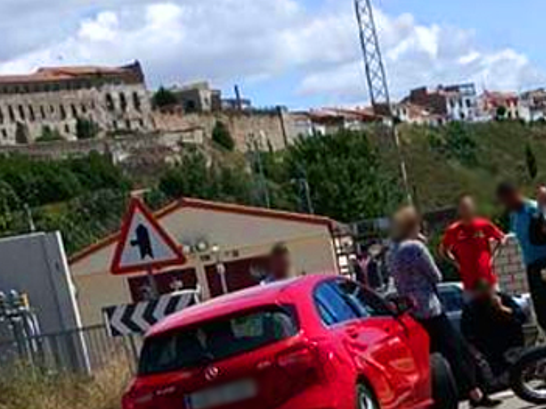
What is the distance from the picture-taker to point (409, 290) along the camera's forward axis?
44.0ft

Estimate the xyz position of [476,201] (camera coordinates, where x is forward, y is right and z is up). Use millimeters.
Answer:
(15882, 2293, 45)

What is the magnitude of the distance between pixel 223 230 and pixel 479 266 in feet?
155

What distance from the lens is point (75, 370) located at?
78.4 ft

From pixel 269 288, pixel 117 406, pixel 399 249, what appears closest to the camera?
pixel 269 288

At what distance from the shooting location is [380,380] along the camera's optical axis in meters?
11.2

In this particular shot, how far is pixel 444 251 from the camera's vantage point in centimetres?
1409

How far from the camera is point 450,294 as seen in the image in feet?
53.7

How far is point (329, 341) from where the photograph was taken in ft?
34.9

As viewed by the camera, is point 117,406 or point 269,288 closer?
point 269,288

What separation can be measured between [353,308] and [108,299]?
49.3 meters

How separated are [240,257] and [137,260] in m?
40.5

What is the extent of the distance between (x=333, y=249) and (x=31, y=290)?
1408cm

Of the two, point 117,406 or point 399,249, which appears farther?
point 117,406

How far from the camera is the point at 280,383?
10320 millimetres

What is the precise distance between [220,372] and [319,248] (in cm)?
4823

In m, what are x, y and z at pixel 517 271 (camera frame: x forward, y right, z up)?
(19.97, 3.48, -0.94)

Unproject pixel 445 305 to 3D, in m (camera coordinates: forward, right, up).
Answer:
(16.02, 1.96, -1.15)

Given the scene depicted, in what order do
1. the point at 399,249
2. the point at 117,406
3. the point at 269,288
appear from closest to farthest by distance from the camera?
the point at 269,288, the point at 399,249, the point at 117,406

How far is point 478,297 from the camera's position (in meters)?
13.5

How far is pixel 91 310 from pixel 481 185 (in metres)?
37.0

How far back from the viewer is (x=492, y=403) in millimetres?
13582
